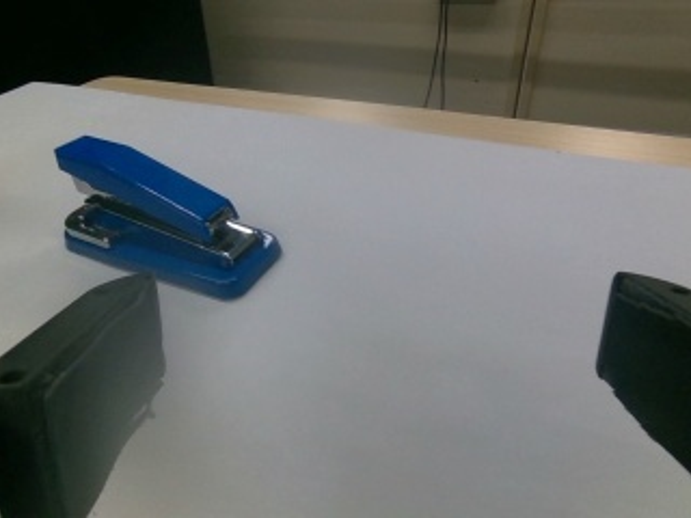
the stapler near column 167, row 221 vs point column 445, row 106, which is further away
Point column 445, row 106 is further away.
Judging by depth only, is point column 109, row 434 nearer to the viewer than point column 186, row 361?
Yes
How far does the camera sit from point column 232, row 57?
About 158 cm from the camera.
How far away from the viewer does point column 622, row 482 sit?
Roughly 16 cm.
